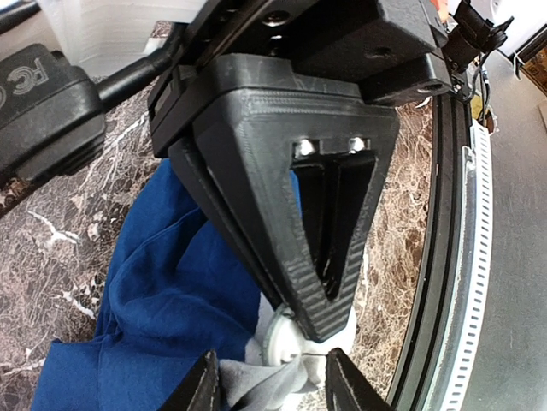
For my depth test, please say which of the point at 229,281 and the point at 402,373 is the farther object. point at 402,373
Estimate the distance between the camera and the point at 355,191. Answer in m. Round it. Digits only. 0.09
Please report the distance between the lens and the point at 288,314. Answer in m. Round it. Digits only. 0.09
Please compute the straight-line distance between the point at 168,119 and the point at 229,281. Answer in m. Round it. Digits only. 0.14
